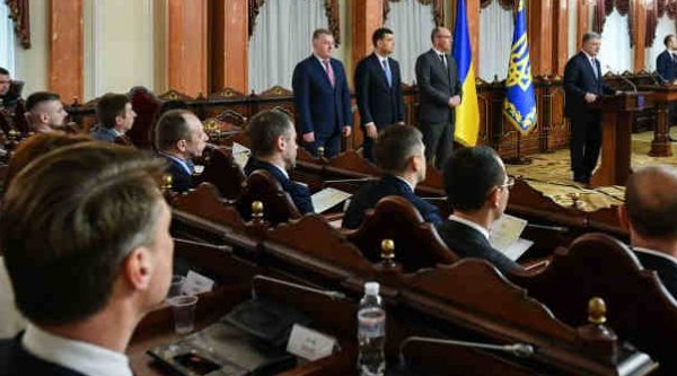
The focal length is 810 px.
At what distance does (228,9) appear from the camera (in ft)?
26.6

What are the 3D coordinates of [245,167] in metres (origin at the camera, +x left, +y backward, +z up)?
(0.42, -3.67, 0.09)

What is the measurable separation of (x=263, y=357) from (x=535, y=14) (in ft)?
36.7

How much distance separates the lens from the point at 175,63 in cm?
768

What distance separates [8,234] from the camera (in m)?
0.96

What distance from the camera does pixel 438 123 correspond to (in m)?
7.09

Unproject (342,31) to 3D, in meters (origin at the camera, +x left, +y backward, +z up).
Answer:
(-0.05, -9.78, 1.89)

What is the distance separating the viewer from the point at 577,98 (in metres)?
7.35

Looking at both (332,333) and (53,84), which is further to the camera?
(53,84)

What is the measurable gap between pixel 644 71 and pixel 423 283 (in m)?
13.8

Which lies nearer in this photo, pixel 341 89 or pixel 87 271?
pixel 87 271

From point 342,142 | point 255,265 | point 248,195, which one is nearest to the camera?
point 255,265

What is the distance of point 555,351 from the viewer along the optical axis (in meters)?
1.52

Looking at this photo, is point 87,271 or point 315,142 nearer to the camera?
point 87,271

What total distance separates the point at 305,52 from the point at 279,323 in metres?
7.85

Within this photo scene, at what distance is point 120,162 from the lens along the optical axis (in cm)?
103

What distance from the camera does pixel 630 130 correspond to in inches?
292

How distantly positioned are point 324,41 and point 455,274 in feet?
14.6

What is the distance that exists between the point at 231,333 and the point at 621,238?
1.41 metres

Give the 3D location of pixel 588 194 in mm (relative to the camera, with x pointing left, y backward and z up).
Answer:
(-2212, -7127, -60)

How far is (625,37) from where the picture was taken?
14.6 metres

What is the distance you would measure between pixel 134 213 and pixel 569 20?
12733 mm

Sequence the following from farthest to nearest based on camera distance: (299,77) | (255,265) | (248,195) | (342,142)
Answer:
1. (342,142)
2. (299,77)
3. (248,195)
4. (255,265)
